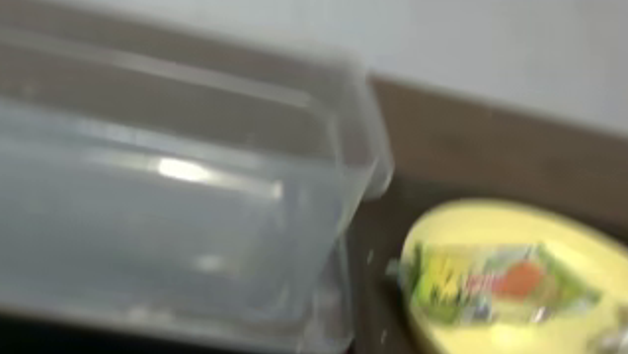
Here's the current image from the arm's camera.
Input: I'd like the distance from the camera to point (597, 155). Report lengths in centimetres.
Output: 59.9 centimetres.
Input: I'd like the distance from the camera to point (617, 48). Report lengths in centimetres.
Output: 61.1 centimetres.
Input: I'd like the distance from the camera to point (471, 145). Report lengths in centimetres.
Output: 55.0 centimetres.
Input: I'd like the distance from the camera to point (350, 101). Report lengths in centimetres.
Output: 32.3 centimetres.
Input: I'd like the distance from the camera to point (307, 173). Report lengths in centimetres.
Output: 25.3 centimetres.
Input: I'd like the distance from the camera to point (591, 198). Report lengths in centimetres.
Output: 52.6 centimetres.
